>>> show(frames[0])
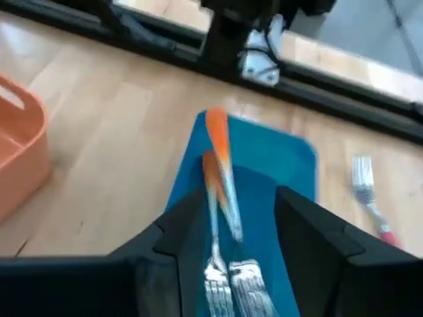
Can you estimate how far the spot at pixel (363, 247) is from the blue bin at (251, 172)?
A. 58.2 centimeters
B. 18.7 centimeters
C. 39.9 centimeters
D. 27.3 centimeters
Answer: D
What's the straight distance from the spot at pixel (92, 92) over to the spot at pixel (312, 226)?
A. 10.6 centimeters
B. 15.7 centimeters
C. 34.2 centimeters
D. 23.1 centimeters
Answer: C
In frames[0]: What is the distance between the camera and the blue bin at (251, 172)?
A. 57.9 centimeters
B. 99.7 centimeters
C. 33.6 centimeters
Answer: C
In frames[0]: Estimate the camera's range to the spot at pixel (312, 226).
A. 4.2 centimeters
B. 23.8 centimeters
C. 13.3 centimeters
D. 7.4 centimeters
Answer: D
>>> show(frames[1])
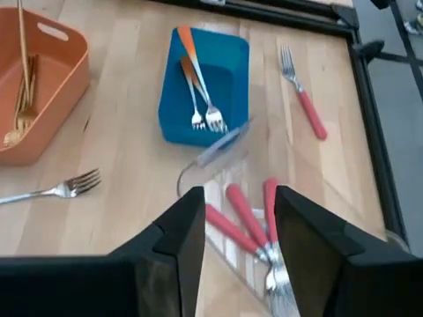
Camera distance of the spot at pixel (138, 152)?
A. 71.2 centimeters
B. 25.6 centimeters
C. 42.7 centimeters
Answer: C
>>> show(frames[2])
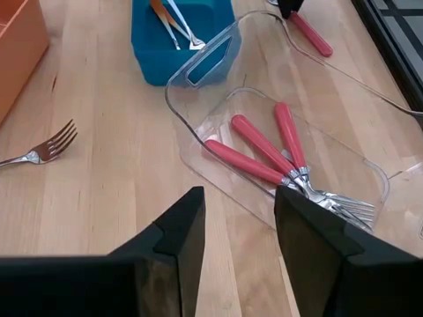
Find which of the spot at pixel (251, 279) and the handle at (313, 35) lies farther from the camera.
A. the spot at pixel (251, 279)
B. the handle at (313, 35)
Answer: B
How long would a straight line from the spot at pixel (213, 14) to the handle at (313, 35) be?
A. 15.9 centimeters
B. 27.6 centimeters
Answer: A
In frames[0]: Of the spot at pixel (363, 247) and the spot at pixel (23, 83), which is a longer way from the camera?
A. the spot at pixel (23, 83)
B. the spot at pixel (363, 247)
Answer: A
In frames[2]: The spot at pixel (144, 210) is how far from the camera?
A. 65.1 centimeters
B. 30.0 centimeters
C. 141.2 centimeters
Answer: B
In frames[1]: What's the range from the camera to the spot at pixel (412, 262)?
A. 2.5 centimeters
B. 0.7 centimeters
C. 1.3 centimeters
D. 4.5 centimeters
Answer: D
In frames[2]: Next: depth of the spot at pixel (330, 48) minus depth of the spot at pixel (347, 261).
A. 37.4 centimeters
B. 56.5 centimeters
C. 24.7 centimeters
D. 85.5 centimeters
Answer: A
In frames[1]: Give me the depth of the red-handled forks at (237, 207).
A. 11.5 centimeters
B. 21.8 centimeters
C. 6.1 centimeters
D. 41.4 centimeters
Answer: D
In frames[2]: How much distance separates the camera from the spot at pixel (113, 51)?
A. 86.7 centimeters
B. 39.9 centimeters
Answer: B
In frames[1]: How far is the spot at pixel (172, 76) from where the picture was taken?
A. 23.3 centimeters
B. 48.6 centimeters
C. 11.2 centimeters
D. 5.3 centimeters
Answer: B
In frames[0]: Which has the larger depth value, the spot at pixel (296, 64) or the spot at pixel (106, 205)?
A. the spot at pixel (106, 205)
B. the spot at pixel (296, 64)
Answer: B
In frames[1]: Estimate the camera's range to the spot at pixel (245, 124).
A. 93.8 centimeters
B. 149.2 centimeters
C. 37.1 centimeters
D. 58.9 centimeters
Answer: C
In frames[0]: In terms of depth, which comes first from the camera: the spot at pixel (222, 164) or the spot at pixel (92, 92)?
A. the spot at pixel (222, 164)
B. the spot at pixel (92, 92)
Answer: A
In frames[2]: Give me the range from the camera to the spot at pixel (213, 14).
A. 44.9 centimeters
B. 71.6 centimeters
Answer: A
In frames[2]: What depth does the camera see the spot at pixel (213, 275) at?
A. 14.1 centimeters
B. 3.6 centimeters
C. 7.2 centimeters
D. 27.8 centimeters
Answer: D
